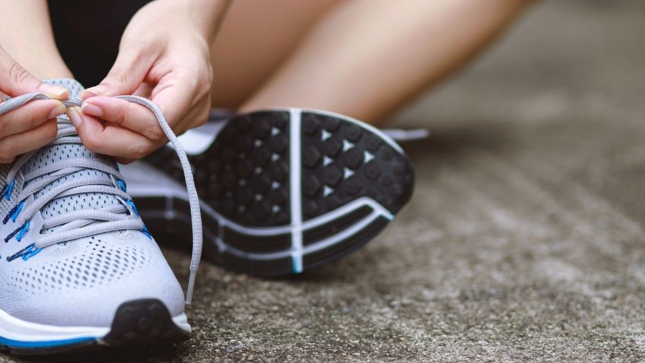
- What's the depth to the running shoe at [278, 188] in cm? Digits only.
= 81.3
- How wide should I open the fingers to get around the running shoe at [278, 188] in cm? Digits only.
= 11.0
- The shoelace at [76, 186] is how far from the camera in cm? Digits only.
= 70.5
